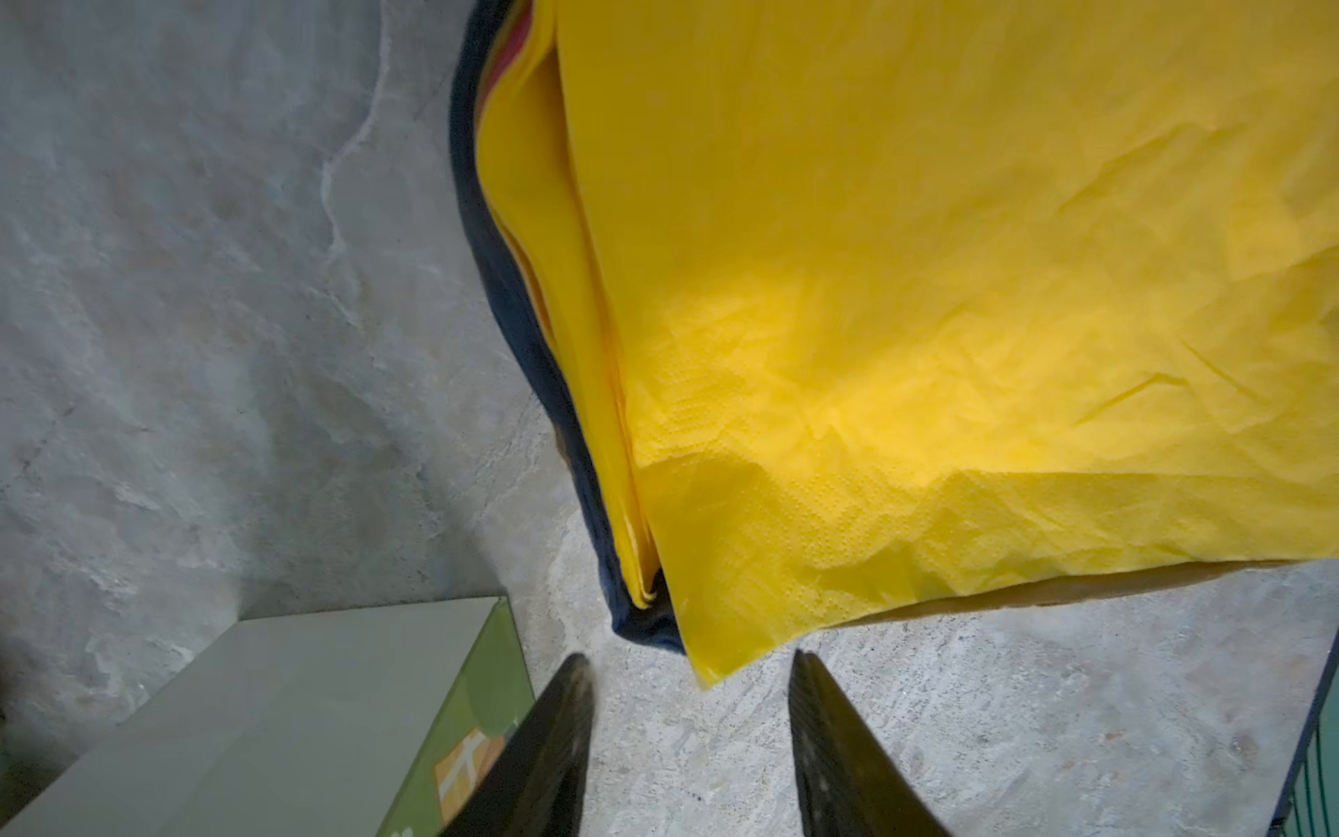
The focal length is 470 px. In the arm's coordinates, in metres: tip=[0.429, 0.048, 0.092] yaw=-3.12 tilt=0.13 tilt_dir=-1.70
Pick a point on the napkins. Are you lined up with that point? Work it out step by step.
Napkins: pixel (905, 290)
Where the gripper would land: (680, 604)
Gap right in the image ≈ 0.054 m
Gap up in the image ≈ 0.068 m
Image right, in the arm's axes = (cos(yaw), sin(yaw)) = (cos(-3.12), sin(-3.12)) = (-1.000, -0.022)
Image up, in the arm's axes = (-sin(yaw), cos(yaw)) = (0.022, -1.000)
Move = gap right * image right + gap up * image up = 0.054 * (-1.000, -0.022) + 0.068 * (0.022, -1.000) = (-0.053, -0.069) m
Target = tip + move = (0.429, 0.048) + (-0.053, -0.069) = (0.376, -0.021) m
Length of the move = sqrt((-0.053)^2 + (-0.069)^2) = 0.087 m
Lined up (within 0.02 m)? 0.087 >= 0.02, so no
